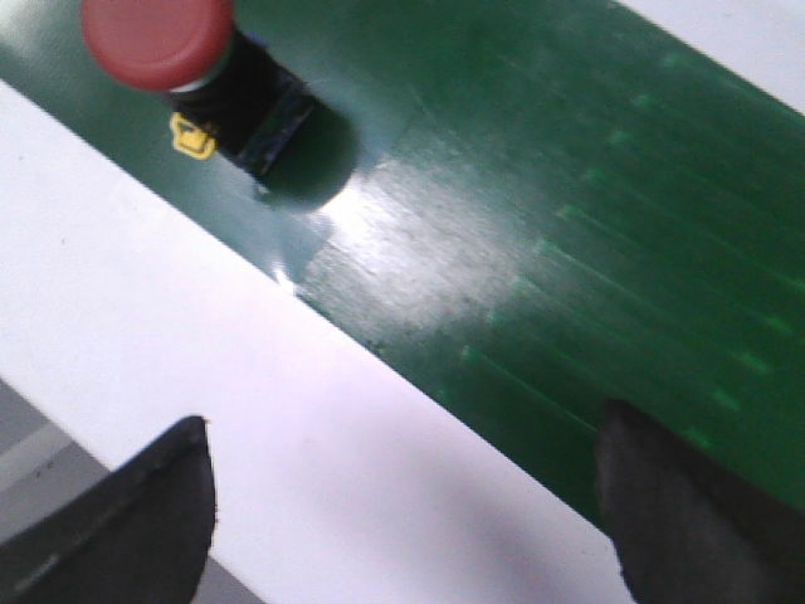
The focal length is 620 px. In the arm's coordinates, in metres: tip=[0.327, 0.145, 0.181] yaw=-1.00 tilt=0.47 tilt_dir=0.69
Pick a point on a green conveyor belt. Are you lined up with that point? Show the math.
Green conveyor belt: pixel (562, 232)
Where the gripper would land: (431, 410)
Gap right in the image: about 0.046 m
Gap up in the image: about 0.059 m
Image right, in the arm's axes = (cos(yaw), sin(yaw)) = (cos(-1.00), sin(-1.00)) = (0.540, -0.841)
Image up, in the arm's axes = (-sin(yaw), cos(yaw)) = (0.841, 0.540)
Move = gap right * image right + gap up * image up = 0.046 * (0.540, -0.841) + 0.059 * (0.841, 0.540) = (0.074, -0.007) m
Goal = tip + move = (0.327, 0.145) + (0.074, -0.007) = (0.401, 0.138) m
Distance to move = sqrt(0.074^2 + (-0.007)^2) = 0.074 m
Lined up (within 0.02 m)? 0.074 >= 0.02, so no
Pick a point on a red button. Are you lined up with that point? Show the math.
Red button: pixel (155, 44)
Where the gripper would land: (431, 410)
Gap right in the image: about -0.062 m
Gap up in the image: about 0.097 m
Image right, in the arm's axes = (cos(yaw), sin(yaw)) = (cos(-1.00), sin(-1.00)) = (0.540, -0.841)
Image up, in the arm's axes = (-sin(yaw), cos(yaw)) = (0.841, 0.540)
Move = gap right * image right + gap up * image up = -0.062 * (0.540, -0.841) + 0.097 * (0.841, 0.540) = (0.048, 0.105) m
Goal = tip + move = (0.327, 0.145) + (0.048, 0.105) = (0.375, 0.250) m
Distance to move = sqrt(0.048^2 + 0.105^2) = 0.115 m
Lined up (within 0.02 m)? 0.115 >= 0.02, so no
